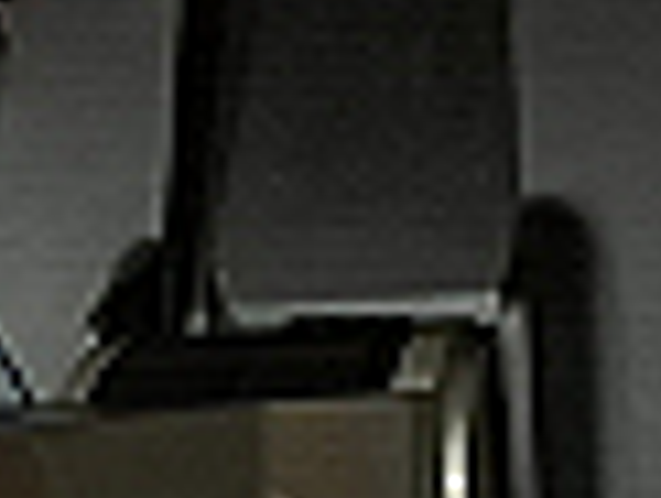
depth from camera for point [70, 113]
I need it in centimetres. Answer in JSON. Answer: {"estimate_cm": 56}
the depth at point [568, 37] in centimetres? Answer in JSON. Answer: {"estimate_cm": 43}
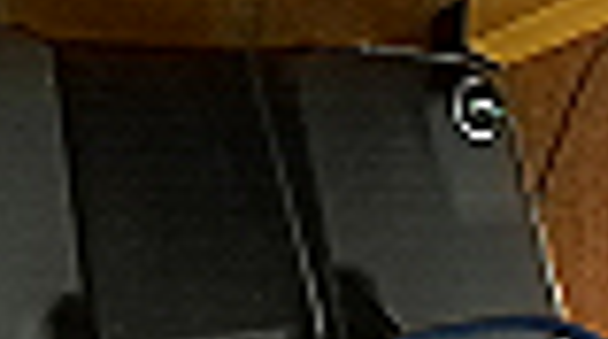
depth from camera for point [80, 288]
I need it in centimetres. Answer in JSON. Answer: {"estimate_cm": 41}
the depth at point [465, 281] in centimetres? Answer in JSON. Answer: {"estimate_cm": 59}
